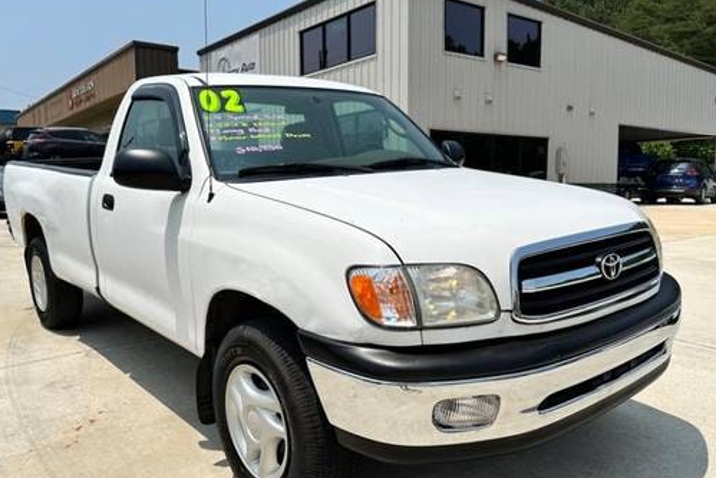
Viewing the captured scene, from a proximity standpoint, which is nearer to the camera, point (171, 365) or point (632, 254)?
point (632, 254)

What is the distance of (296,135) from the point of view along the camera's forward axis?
3297mm

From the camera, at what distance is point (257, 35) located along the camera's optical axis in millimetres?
19477

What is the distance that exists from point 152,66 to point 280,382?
2296 centimetres

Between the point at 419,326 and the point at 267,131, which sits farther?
the point at 267,131

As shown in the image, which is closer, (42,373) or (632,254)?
(632,254)

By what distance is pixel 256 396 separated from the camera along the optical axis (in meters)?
2.50

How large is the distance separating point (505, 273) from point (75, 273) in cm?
332

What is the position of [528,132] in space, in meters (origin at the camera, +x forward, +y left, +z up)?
(18.76, -5.02, 3.12)

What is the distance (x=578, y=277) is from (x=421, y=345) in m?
0.72

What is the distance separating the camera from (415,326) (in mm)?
2066

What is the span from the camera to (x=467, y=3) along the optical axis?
53.8ft

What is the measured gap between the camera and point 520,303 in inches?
86.1

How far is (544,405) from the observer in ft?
7.25

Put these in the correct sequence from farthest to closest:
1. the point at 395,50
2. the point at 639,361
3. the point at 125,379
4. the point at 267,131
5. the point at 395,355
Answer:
the point at 395,50 → the point at 125,379 → the point at 267,131 → the point at 639,361 → the point at 395,355

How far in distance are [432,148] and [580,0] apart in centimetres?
8475

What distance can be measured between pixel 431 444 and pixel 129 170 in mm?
1849

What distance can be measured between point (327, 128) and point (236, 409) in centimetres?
160

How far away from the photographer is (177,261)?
302 centimetres

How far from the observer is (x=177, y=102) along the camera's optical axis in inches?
131

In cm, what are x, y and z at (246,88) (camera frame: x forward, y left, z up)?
(348, 62, 83)

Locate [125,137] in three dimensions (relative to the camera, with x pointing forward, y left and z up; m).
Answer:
(3.87, 1.43, 0.63)

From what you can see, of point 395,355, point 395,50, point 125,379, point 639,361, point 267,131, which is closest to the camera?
point 395,355
